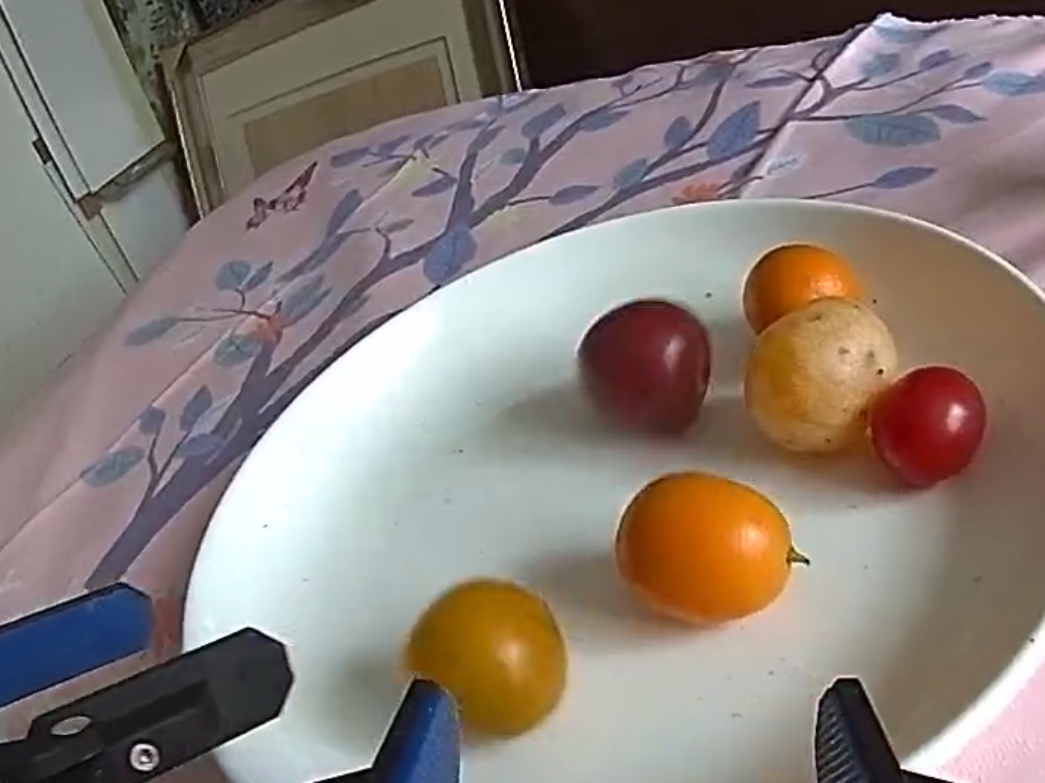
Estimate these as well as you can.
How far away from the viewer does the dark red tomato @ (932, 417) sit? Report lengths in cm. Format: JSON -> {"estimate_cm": 22.3}
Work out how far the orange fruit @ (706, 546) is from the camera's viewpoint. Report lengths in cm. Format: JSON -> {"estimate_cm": 21.0}
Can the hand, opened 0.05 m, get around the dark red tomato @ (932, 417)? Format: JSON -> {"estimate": true}
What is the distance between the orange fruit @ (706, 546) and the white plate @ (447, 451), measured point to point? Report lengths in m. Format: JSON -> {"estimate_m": 0.132}
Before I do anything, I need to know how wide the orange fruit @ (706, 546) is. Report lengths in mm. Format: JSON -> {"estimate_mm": 39}
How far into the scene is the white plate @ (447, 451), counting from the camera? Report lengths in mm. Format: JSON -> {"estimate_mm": 312}
